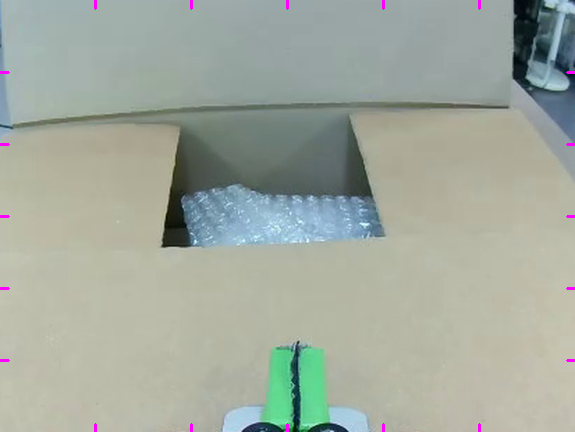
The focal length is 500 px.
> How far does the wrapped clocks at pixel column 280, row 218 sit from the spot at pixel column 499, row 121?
16.2 centimetres
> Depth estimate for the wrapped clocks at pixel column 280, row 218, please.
25.1 centimetres
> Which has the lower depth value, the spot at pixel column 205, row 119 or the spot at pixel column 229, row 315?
The spot at pixel column 229, row 315
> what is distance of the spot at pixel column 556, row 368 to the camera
16.2 centimetres
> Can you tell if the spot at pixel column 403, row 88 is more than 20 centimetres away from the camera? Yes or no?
Yes
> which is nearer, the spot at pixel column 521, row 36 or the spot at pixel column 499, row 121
The spot at pixel column 499, row 121
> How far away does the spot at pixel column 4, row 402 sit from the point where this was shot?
15.0 centimetres
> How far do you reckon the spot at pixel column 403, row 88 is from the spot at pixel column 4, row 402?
28.6 centimetres
